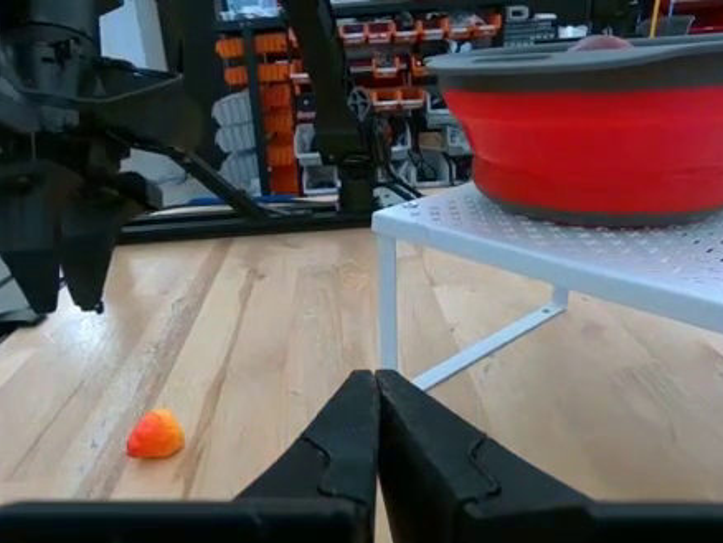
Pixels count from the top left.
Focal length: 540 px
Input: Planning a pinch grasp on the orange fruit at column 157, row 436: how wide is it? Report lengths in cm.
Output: 3.1 cm
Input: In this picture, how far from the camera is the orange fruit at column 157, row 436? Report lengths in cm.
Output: 33.6 cm
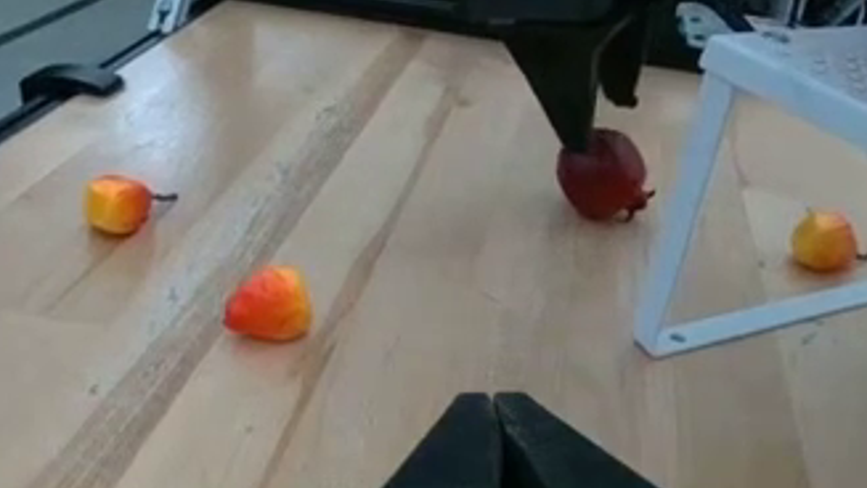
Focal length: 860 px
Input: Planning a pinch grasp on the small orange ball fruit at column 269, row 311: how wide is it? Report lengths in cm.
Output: 3.3 cm
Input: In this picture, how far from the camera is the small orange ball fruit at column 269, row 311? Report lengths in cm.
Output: 34.7 cm
